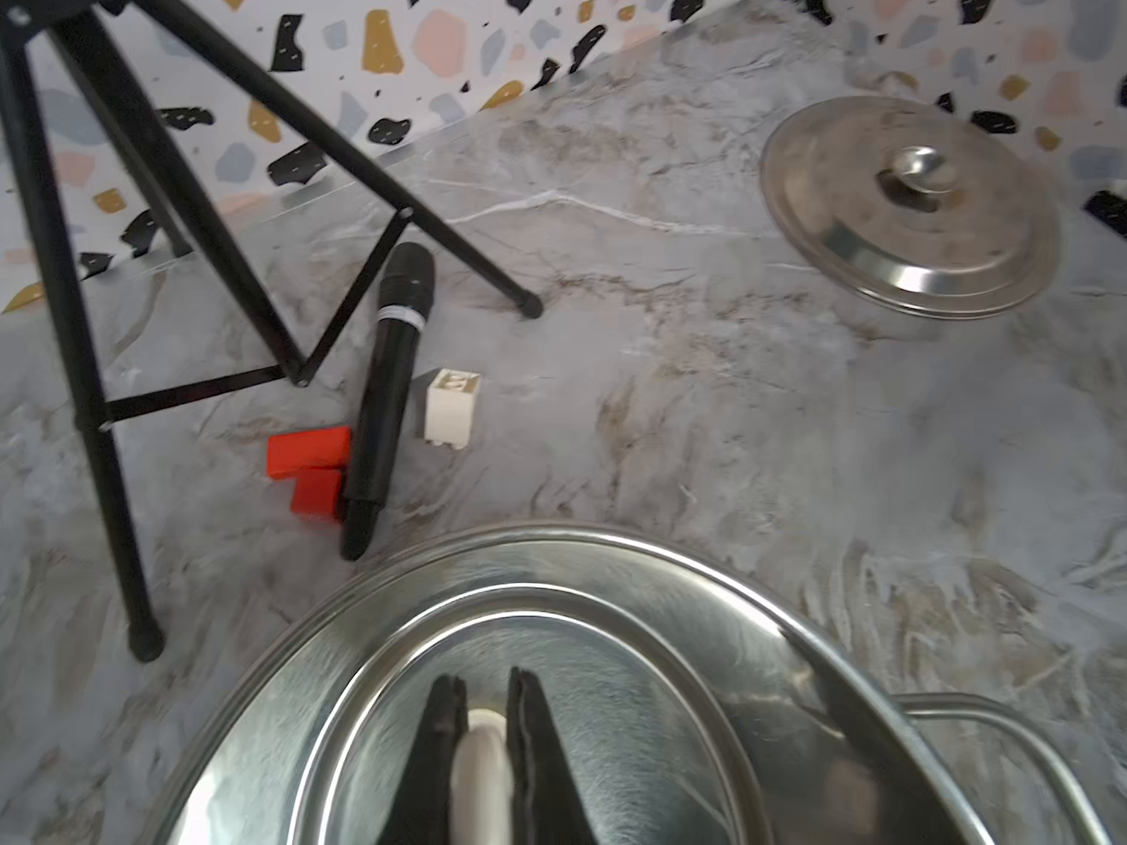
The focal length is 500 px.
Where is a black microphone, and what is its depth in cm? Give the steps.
Pixel: (407, 282)
Opposite edges: (361, 555), (414, 244)
Size in the image = sqrt((414 - 361)^2 + (555 - 244)^2) = 315 px
True size ≈ 22.7 cm
Distance = focal length * true size / size in the image = 500 * 22.7 / 315 = 36.0 cm
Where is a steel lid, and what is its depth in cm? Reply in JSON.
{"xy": [912, 208], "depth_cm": 45.1}
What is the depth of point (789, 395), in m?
0.393
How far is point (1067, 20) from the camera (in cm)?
47.7
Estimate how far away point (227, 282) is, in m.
0.292
